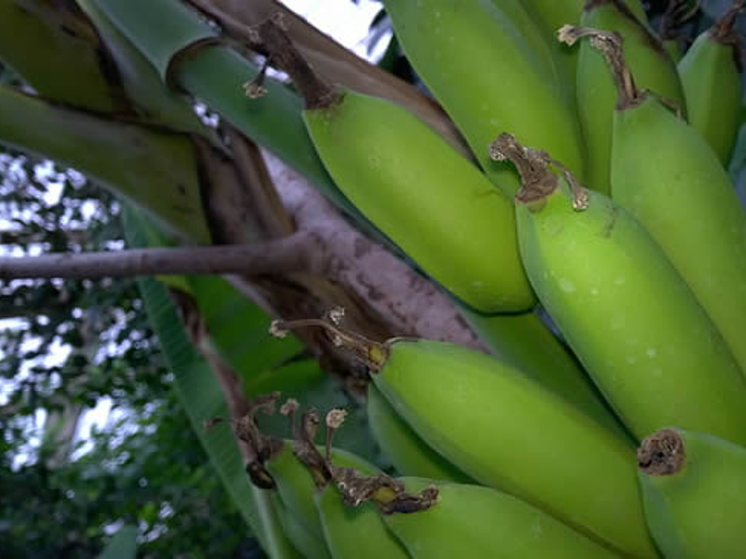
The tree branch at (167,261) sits 21.9 inches from the camera.
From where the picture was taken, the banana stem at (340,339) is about 16.4 inches away.
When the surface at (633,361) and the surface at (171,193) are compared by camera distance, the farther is the surface at (171,193).
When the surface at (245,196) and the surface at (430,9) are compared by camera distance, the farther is the surface at (245,196).
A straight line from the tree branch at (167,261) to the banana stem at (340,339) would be 6.4 inches long.
